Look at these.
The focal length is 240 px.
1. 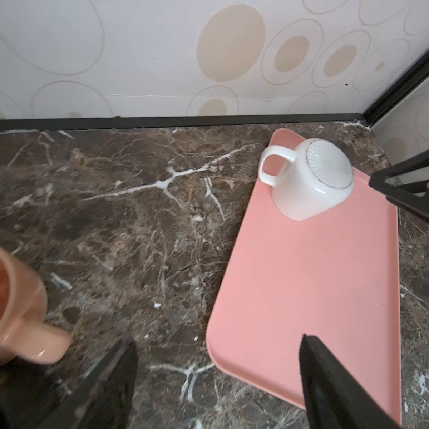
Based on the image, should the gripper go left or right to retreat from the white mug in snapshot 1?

left

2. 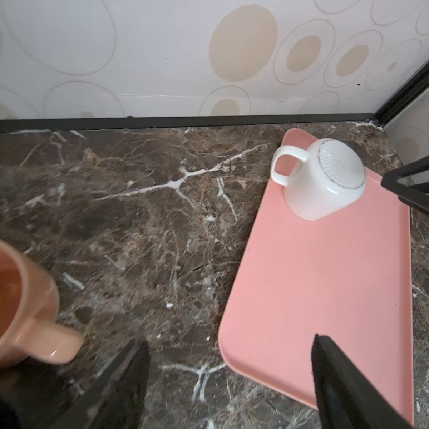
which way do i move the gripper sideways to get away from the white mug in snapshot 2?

left

